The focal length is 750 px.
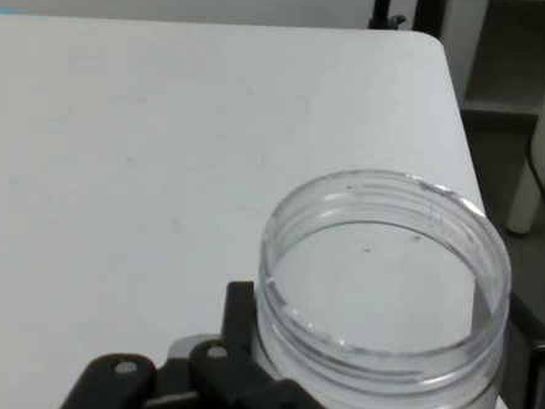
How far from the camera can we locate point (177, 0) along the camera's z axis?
3.788ft

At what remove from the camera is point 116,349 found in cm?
44.3

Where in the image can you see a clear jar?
(381, 309)

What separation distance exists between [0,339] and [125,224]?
12.1cm

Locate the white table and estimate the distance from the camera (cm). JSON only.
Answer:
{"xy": [73, 184], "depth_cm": 55.6}

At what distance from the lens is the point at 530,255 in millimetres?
1274

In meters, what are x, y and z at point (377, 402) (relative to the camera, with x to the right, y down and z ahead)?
(0.023, 0.043, 0.161)

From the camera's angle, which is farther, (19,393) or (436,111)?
(436,111)

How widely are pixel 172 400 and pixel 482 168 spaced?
1.378 m

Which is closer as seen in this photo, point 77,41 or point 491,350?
point 491,350

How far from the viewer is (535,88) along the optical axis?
1.284 meters

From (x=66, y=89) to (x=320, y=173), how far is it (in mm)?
242

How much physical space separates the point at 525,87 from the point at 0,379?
1081 mm

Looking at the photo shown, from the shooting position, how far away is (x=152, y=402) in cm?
13.9

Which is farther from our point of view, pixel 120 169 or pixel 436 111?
pixel 436 111

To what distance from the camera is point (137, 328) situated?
1.493 feet

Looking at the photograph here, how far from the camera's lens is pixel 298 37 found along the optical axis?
0.735 m

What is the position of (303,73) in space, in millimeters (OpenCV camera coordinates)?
(28, -119, 685)

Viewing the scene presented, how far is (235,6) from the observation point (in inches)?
45.70
